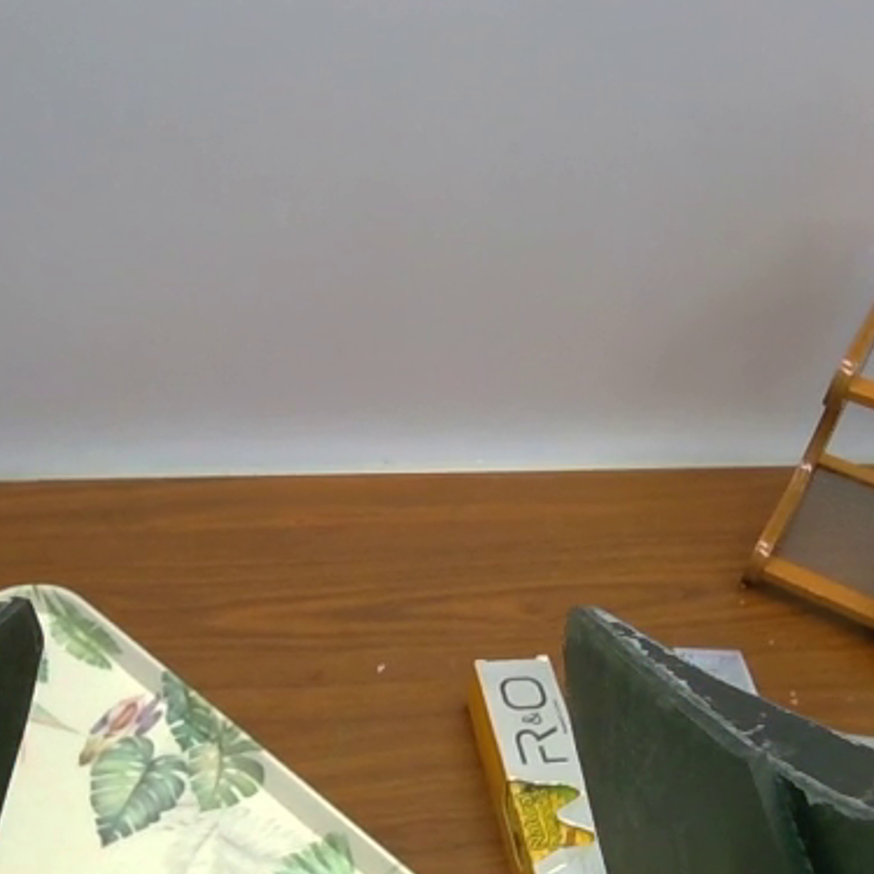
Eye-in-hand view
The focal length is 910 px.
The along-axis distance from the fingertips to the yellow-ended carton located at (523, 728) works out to six inches.
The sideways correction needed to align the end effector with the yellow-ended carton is four inches to the right.
